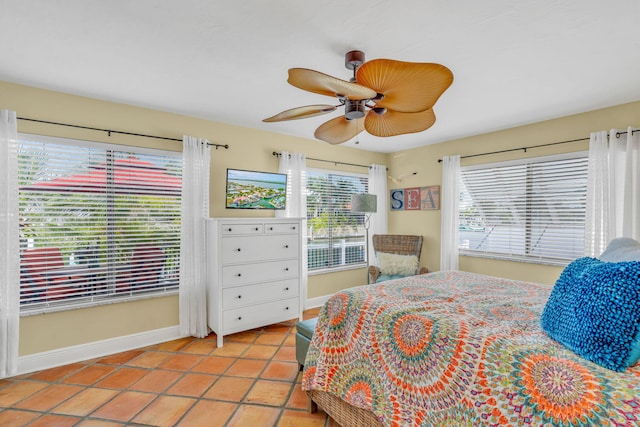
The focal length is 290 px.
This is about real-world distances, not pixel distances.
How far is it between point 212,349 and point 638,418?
300cm

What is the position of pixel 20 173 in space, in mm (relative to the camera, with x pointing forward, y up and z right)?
(2498, 343, -2569)

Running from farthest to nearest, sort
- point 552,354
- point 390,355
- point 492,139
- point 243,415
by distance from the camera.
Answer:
point 492,139, point 243,415, point 390,355, point 552,354

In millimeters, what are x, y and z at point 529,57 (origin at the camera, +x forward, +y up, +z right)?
(2004, 1074, 1442)

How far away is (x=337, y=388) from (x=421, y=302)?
2.34 ft

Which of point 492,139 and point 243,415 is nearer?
point 243,415

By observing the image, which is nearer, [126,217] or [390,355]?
[390,355]

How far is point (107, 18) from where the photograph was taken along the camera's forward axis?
64.0 inches

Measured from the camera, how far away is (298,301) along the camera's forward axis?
3.51 metres

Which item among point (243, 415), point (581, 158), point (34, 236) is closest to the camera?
point (243, 415)

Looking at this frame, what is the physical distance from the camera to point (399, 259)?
13.6 ft

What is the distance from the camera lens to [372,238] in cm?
472

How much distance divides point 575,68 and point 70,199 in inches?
169

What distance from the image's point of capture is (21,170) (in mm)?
2496

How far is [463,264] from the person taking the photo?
3973 mm

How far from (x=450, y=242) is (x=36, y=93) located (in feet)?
15.5

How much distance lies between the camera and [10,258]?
2377mm

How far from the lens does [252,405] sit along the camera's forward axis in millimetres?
2068

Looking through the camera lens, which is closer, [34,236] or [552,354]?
[552,354]

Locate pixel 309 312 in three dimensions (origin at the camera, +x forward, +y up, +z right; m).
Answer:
(3.97, -1.35, -0.14)

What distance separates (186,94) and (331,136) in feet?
4.74

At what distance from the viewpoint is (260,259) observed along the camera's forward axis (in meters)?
3.22

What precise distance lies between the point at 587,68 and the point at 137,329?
4.54 metres
